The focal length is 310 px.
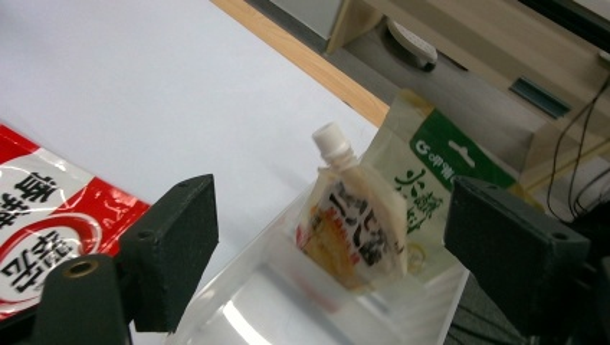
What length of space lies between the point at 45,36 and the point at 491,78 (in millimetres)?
1411

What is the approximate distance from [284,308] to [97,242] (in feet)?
0.55

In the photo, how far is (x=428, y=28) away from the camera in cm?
130.8

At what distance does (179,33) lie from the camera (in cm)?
45.4

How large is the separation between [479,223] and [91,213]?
30.2 centimetres

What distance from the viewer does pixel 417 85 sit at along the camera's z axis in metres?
1.70

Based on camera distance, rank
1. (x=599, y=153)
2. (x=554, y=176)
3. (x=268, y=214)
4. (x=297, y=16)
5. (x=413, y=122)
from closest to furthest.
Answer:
(x=413, y=122), (x=268, y=214), (x=599, y=153), (x=554, y=176), (x=297, y=16)

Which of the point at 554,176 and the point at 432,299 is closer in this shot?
the point at 432,299

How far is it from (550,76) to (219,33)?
124.1 cm

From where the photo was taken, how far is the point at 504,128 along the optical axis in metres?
1.68

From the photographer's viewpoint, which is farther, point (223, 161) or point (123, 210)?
point (223, 161)

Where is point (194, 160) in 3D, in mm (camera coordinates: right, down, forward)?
(-119, -13, 339)

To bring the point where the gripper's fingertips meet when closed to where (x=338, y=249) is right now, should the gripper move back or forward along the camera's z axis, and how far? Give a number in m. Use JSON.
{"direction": "forward", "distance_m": 0.119}

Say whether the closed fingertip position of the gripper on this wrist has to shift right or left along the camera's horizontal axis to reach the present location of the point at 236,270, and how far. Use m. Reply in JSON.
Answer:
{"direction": "left", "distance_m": 0.065}

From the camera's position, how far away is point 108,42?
40.5 centimetres

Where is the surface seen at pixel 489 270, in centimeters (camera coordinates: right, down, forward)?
(4.8, 2.5, 8.0)

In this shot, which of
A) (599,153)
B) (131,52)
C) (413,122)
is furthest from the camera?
(599,153)

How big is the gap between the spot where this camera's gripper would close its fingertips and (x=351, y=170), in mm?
82

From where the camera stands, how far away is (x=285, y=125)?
15.98 inches

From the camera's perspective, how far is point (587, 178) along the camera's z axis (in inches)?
53.02

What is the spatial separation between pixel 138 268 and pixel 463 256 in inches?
3.32

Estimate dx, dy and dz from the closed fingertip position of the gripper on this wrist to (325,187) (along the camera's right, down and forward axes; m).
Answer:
(0.006, 0.005, 0.112)

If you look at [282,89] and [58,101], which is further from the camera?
[282,89]

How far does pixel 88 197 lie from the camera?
28.1 centimetres

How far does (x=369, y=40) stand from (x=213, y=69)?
1619 mm

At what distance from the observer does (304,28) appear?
5.345 ft

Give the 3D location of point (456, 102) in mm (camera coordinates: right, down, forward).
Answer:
(832, -379, 1701)
